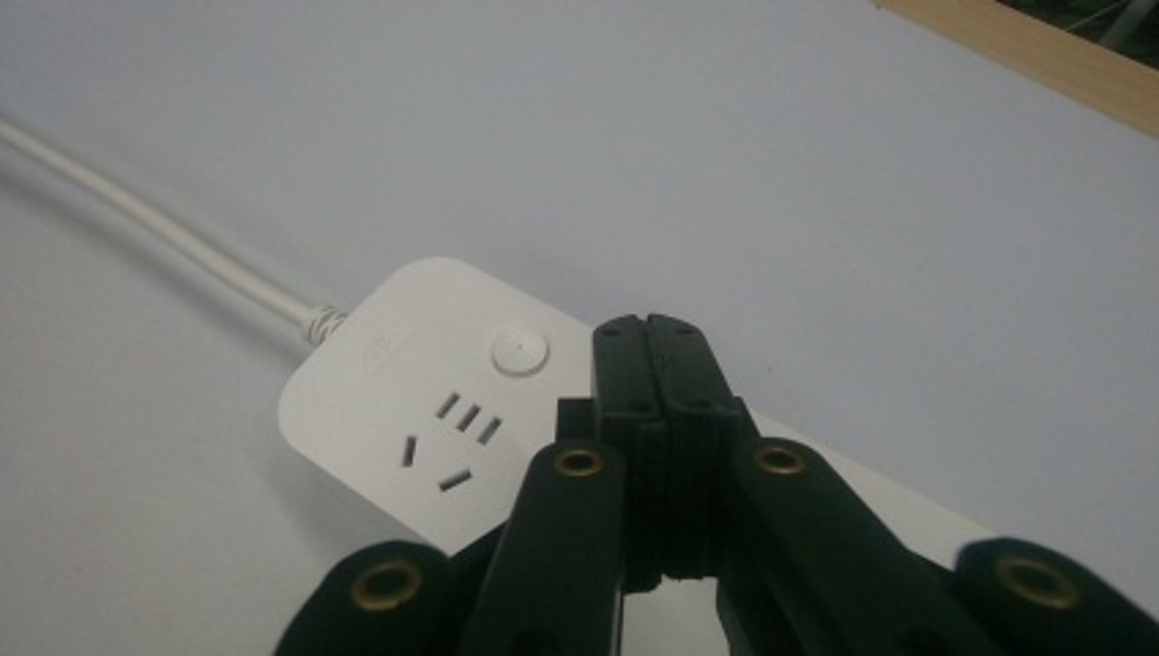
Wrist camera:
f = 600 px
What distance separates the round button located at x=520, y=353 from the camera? It's roughly 0.15 meters from the lens.
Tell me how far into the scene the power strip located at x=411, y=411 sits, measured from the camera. Roughly 0.15 meters from the viewpoint.
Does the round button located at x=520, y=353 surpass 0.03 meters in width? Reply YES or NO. NO
